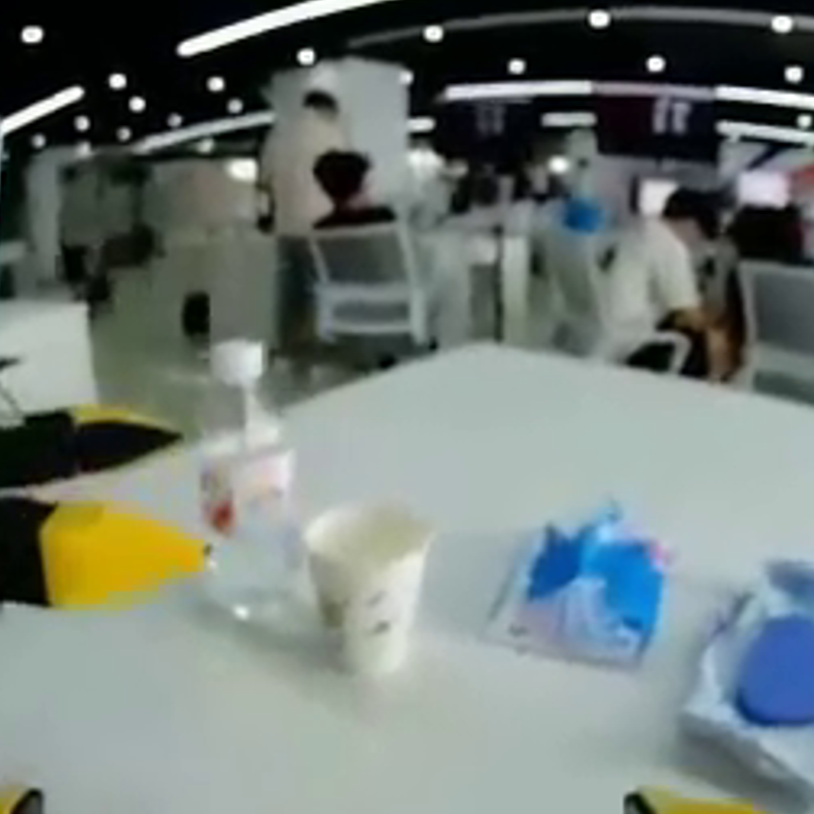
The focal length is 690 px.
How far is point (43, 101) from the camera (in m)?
4.583
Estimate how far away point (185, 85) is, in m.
4.921
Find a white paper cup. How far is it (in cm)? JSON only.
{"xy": [382, 537], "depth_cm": 40.9}
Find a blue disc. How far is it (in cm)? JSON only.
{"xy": [799, 676], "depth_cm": 32.9}
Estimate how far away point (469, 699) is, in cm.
36.8
